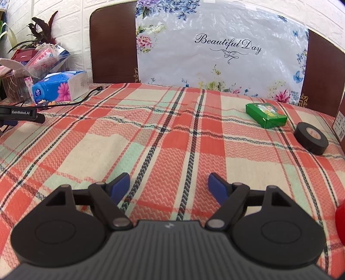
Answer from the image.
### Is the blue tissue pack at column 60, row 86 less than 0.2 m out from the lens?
No

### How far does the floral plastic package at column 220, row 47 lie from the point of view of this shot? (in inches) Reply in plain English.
The floral plastic package at column 220, row 47 sits 12.9 in from the camera.

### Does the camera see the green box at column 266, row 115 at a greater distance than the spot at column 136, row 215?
Yes

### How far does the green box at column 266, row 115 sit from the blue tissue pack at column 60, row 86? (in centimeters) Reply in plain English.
The blue tissue pack at column 60, row 86 and the green box at column 266, row 115 sit about 41.3 cm from each other.

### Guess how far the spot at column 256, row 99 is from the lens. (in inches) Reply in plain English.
The spot at column 256, row 99 lies at roughly 13.3 in from the camera.

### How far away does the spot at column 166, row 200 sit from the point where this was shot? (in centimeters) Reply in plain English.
The z-distance from the camera to the spot at column 166, row 200 is 13.5 cm.

